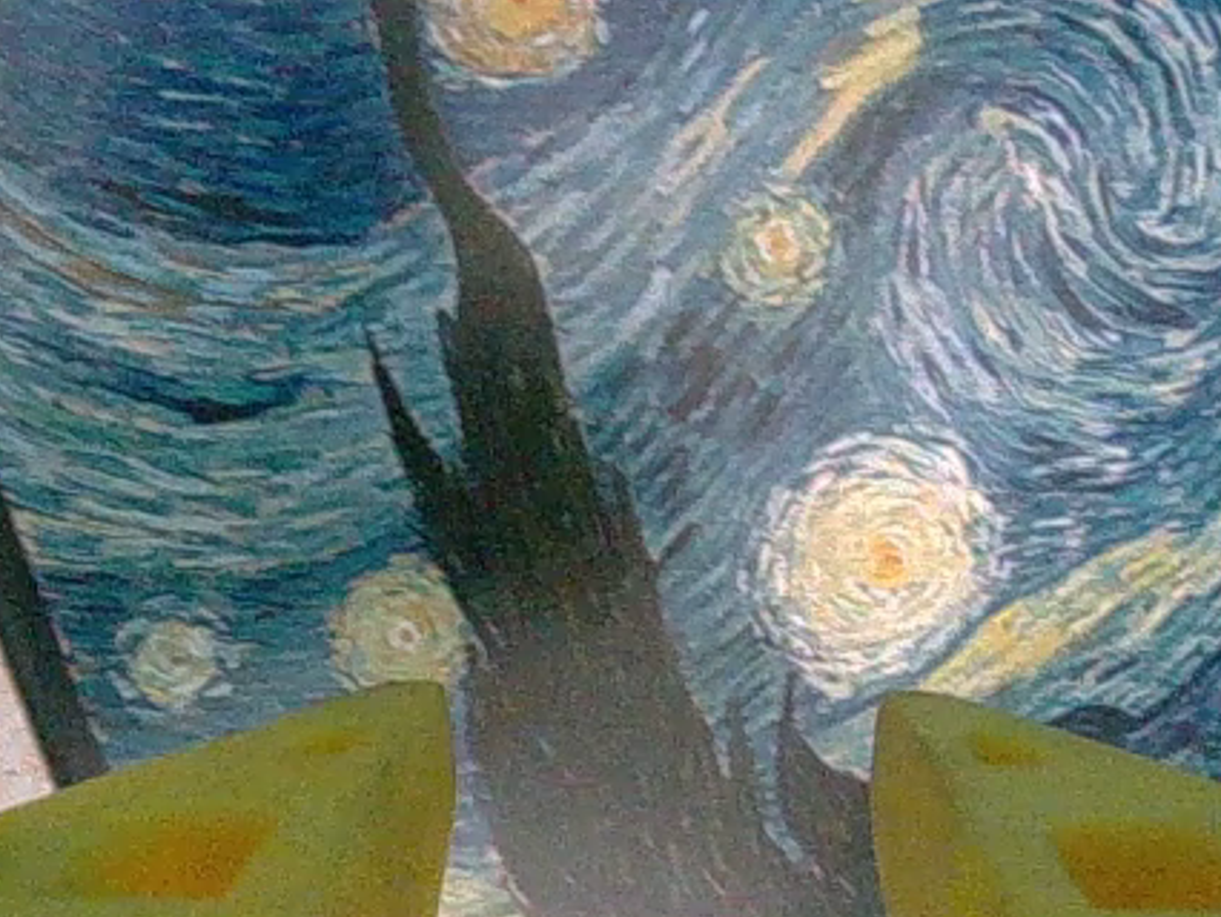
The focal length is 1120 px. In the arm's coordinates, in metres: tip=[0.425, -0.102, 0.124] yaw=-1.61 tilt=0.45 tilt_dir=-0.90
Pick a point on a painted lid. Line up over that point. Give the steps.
Painted lid: at (932, 196)
Where the gripper would land: (573, 620)
Gap right in the image ≈ 0.040 m
Gap up in the image ≈ 0.044 m
Image right, in the arm's axes = (cos(yaw), sin(yaw)) = (cos(-1.61), sin(-1.61)) = (-0.039, -0.999)
Image up, in the arm's axes = (-sin(yaw), cos(yaw)) = (0.999, -0.039)
Move = gap right × image right + gap up × image up = 0.040 × (-0.039, -0.999) + 0.044 × (0.999, -0.039) = (0.042, -0.042) m
Target = tip + move = (0.425, -0.102) + (0.042, -0.042) = (0.467, -0.144) m
Length of the move = √(0.042² + (-0.042)²) = 0.059 m
Lined up before the move (within 0.02 m)? 0.059 ≥ 0.02, so no
